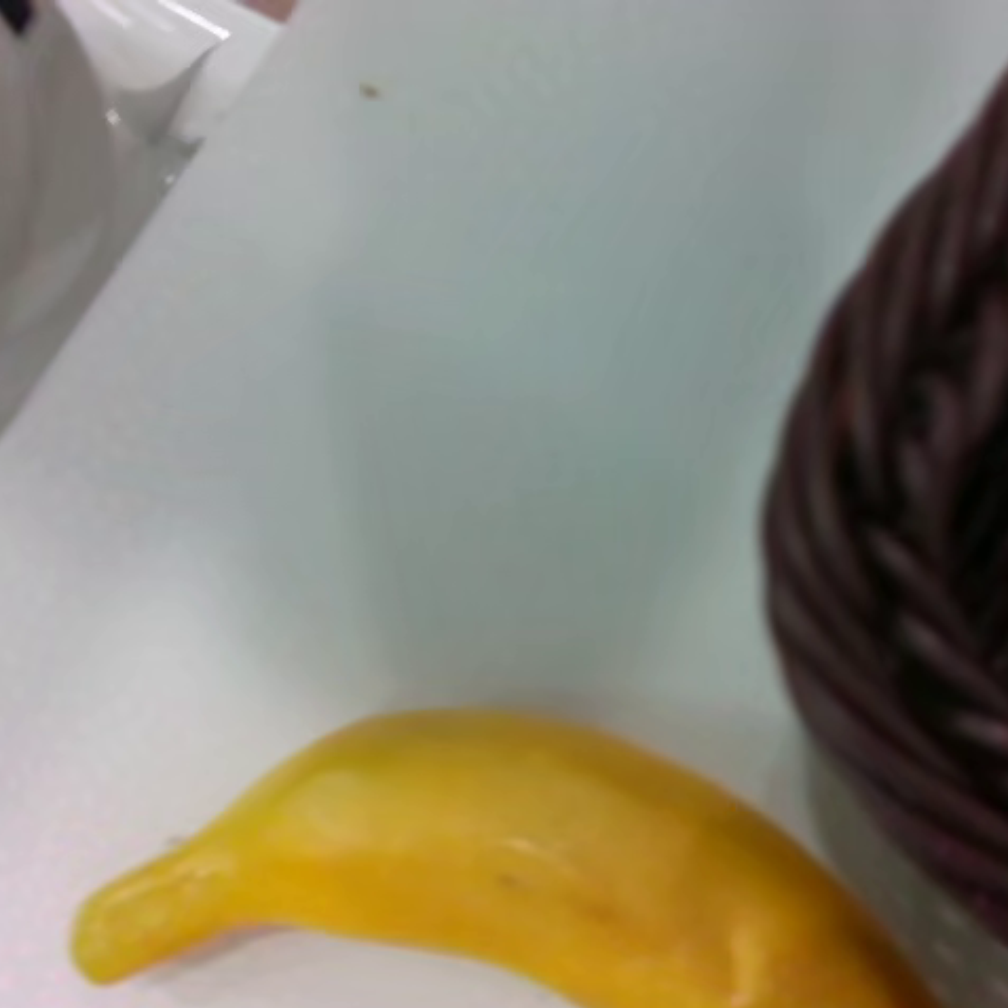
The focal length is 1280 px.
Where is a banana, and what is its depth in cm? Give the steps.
Location: (533, 867)
Edges: (506, 967), (522, 716)
Apparent size = √((522 − 506)² + (967 − 716)²) = 252 px
Real size ≈ 3.7 cm
Depth = focal length × real size ÷ apparent size = 1280 × 3.7 ÷ 252 = 18.8 cm
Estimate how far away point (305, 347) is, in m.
0.240
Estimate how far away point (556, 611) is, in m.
0.230
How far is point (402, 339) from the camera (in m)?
0.240
